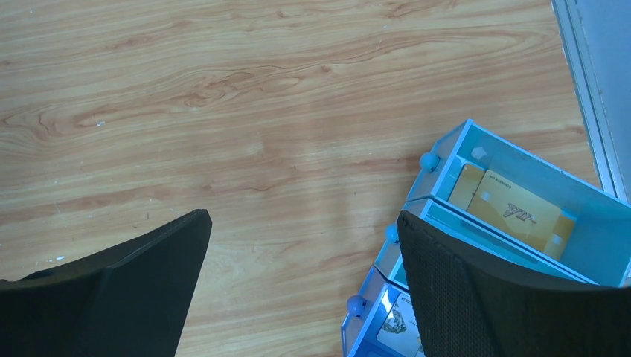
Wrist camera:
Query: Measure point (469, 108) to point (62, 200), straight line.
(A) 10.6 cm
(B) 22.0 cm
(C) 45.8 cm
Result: C
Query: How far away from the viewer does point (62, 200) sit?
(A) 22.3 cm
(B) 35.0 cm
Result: B
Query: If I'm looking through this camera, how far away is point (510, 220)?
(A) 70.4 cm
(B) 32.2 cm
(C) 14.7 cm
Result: B
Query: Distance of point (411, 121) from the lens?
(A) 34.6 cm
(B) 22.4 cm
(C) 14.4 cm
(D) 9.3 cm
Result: A
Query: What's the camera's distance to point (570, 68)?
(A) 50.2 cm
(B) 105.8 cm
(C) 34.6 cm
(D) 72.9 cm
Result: C
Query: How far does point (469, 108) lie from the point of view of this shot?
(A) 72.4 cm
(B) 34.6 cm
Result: B
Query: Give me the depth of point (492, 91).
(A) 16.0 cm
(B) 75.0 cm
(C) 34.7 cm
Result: C
